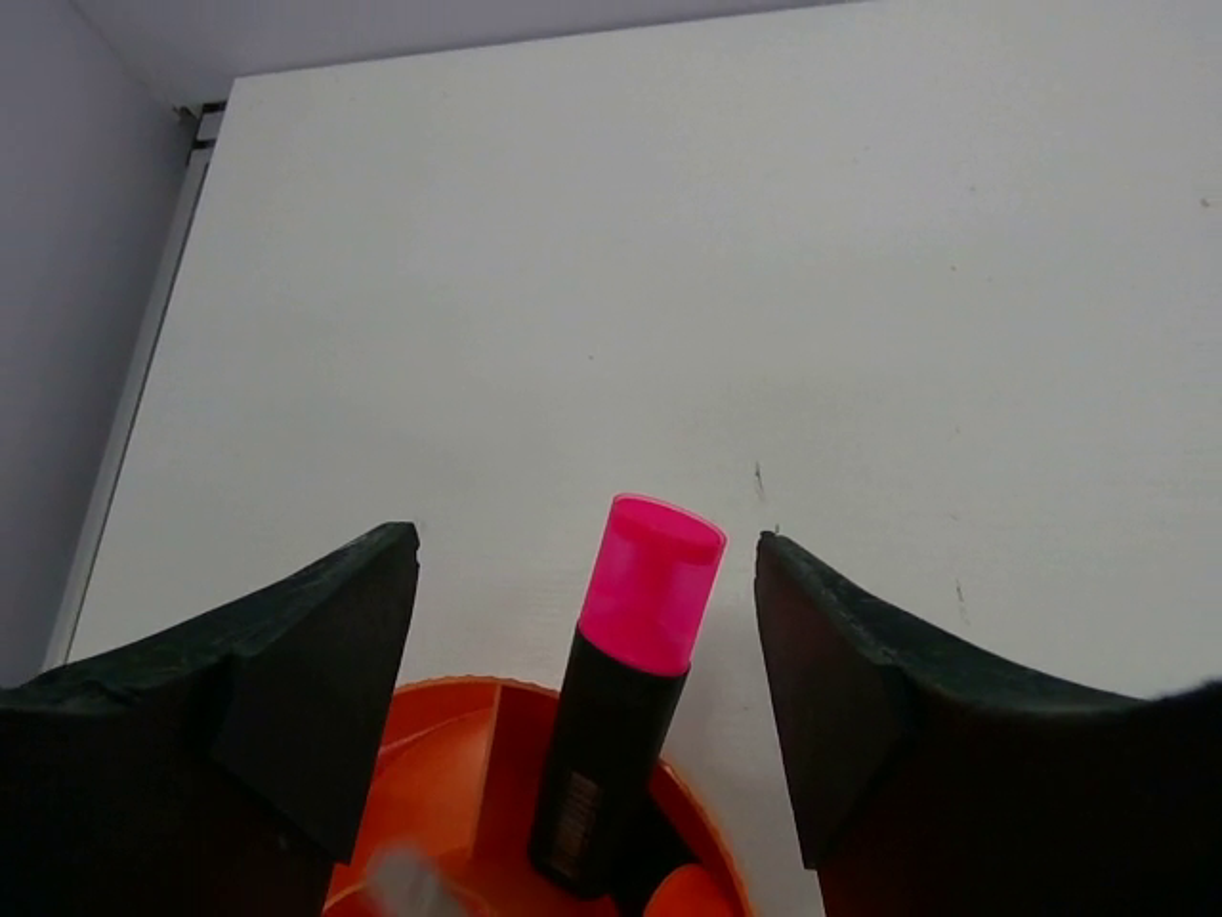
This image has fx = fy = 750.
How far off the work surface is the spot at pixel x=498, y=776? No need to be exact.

90 mm

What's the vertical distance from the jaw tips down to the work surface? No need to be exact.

146 mm

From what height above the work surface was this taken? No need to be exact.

288 mm

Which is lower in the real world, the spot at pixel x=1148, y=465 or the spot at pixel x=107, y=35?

the spot at pixel x=1148, y=465

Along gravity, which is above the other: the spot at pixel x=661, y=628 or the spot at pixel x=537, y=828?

the spot at pixel x=661, y=628

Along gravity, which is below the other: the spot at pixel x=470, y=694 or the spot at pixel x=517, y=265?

the spot at pixel x=517, y=265

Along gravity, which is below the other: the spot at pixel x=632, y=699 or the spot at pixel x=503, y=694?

the spot at pixel x=503, y=694

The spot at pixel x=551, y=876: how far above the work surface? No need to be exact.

83 mm

